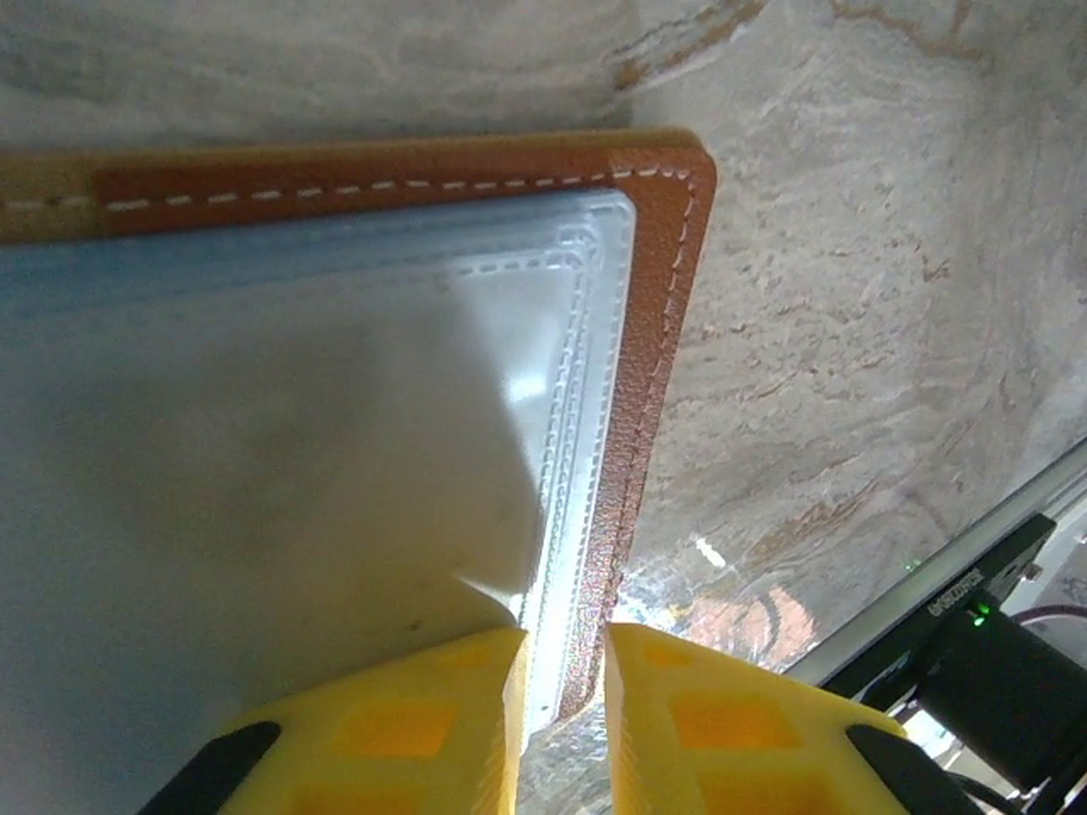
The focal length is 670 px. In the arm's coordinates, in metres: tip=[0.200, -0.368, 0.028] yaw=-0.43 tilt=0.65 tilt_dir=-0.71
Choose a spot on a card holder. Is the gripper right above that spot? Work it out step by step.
Card holder: at (340, 425)
Where the gripper would land: (528, 620)
Gap right in the picture ≈ -0.020 m
Gap up in the picture ≈ 0.045 m
Picture right, in the arm's axes = (cos(yaw), sin(yaw)) = (cos(-0.43), sin(-0.43)) = (0.909, -0.417)
Picture up, in the arm's axes = (-sin(yaw), cos(yaw)) = (0.417, 0.909)
Move = gap right × picture right + gap up × picture up = -0.020 × (0.909, -0.417) + 0.045 × (0.417, 0.909) = (0.001, 0.049) m
New position = tip + move = (0.200, -0.368) + (0.001, 0.049) = (0.201, -0.319) m
Length of the move = √(0.001² + 0.049²) = 0.049 m
Lined up (within 0.02 m)? 0.049 ≥ 0.02, so no
